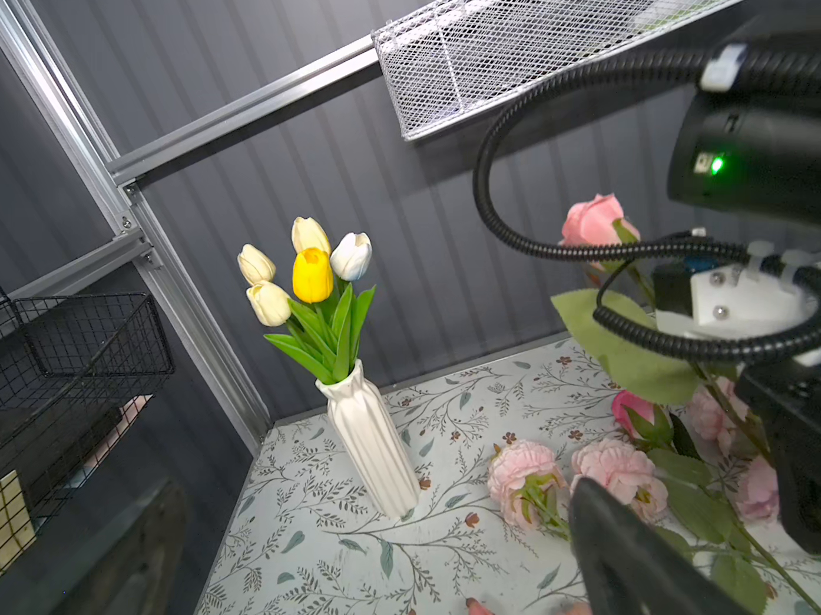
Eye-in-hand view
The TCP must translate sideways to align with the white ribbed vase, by 1.4 centimeters left.
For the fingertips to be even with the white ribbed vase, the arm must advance 24.3 centimeters.
